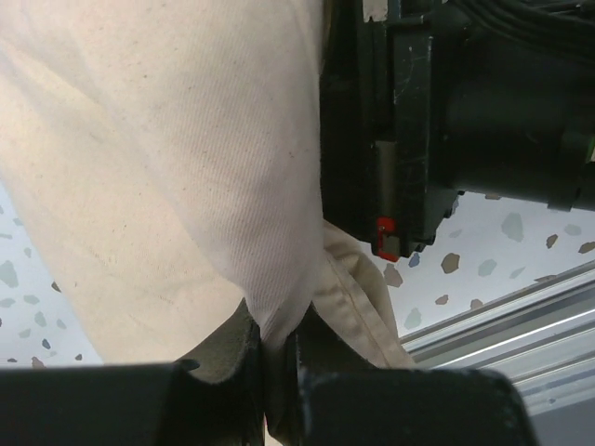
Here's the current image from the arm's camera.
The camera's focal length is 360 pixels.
1. Which one is farther, camera-wise: the spot at pixel (x=543, y=116) or the spot at pixel (x=476, y=353)?
the spot at pixel (x=476, y=353)
2. Now find how far the spot at pixel (x=565, y=192) is from the spot at pixel (x=560, y=164).
about 0.9 centimeters
3. the spot at pixel (x=433, y=230) further than 5.2 centimeters from cam
True or false?
true
4. From the camera, how far is the spot at pixel (x=361, y=108)?
about 12.1 centimeters
5. Tell me the distance from the camera to the spot at pixel (x=560, y=164).
about 9.6 centimeters
6. At what distance from the camera does the spot at pixel (x=539, y=24) appear?
about 9.4 centimeters
7. So how far away from us is the spot at pixel (x=565, y=192) in this picture?
about 10.0 centimeters
8. Compute the norm of the vector from the spot at pixel (x=476, y=353) to the spot at pixel (x=361, y=108).
about 24.0 centimeters
